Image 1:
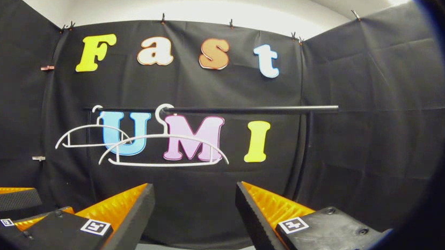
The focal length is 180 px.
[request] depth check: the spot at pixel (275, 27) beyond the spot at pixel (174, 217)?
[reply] Yes
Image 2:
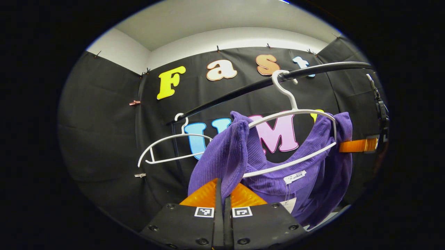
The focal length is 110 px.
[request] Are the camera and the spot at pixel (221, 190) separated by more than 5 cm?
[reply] Yes
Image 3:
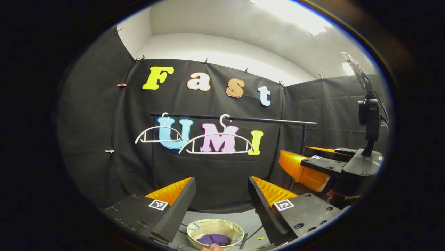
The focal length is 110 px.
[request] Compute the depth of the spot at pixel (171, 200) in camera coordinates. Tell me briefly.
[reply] 8.1 cm.
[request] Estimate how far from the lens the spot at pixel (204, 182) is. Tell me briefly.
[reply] I'd say 96.7 cm.
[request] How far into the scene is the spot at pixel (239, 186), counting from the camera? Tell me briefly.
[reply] 108.6 cm from the camera.
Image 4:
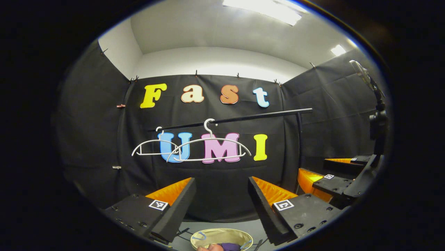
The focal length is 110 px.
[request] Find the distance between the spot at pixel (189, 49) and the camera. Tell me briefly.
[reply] About 152.1 cm.
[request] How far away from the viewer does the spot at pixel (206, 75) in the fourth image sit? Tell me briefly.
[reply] The depth is 113.5 cm.
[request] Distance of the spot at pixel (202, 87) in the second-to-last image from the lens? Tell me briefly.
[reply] About 102.0 cm from the camera.
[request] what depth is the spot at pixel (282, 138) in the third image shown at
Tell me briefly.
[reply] Approximately 118.4 cm.
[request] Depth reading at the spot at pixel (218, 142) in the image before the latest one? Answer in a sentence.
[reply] The camera is 102.4 cm from the spot at pixel (218, 142) in the image before the latest one.
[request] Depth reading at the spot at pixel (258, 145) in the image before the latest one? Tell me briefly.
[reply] That's 115.1 cm.
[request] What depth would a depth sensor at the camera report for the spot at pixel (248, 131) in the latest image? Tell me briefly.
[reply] It's 106.3 cm away.
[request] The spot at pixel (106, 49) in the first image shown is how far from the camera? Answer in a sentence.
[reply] The camera is 72.5 cm from the spot at pixel (106, 49) in the first image shown.
